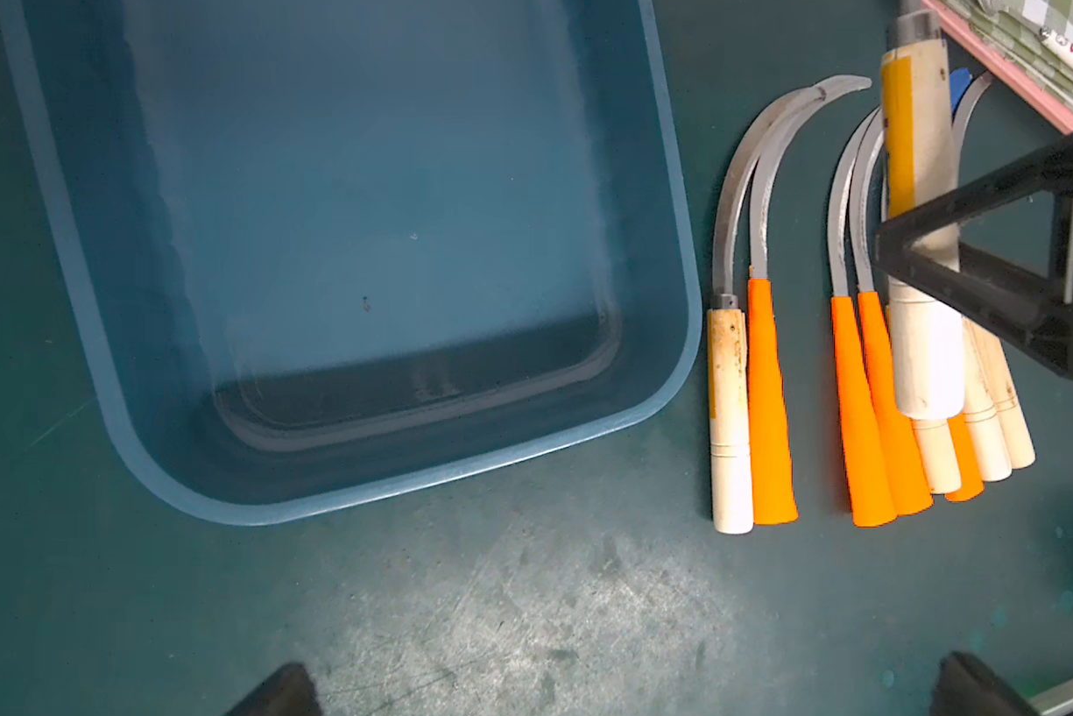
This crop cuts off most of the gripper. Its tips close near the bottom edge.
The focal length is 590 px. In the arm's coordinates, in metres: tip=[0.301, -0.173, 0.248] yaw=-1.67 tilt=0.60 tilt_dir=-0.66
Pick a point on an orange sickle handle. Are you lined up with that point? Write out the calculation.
Orange sickle handle: at (766, 403)
Going straight down, the gripper lands at: (455, 493)
Error right in the image ≈ 0.188 m
Error up in the image ≈ 0.044 m
Image right, in the arm's axes = (cos(yaw), sin(yaw)) = (cos(-1.67), sin(-1.67)) = (-0.099, -0.995)
Image up, in the arm's axes = (-sin(yaw), cos(yaw)) = (0.995, -0.099)
Move = error right · image right + error up · image up = 0.188 · (-0.099, -0.995) + 0.044 · (0.995, -0.099) = (0.025, -0.191) m
Goal = tip + move = (0.301, -0.173) + (0.025, -0.191) = (0.326, -0.364) m
Length of the move = √(0.025² + (-0.191)²) = 0.193 m
Lined up (within 0.02 m)? 0.193 ≥ 0.02, so no
